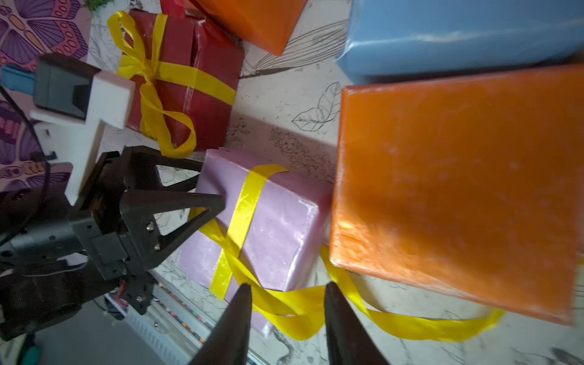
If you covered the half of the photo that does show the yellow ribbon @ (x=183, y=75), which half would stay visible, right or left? Right
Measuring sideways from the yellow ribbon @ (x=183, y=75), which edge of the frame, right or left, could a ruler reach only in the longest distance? Right
